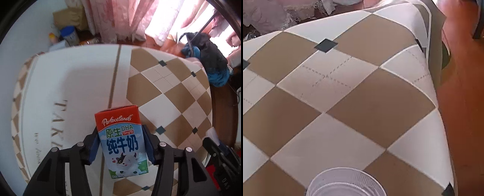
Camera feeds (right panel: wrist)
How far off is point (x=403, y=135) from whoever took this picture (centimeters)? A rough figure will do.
14
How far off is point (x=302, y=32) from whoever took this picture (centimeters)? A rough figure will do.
19
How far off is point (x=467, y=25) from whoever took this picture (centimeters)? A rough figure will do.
71
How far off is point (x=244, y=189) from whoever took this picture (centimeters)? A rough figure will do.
14
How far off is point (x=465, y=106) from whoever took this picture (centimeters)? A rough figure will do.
59
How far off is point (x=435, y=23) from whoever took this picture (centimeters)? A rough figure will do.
25
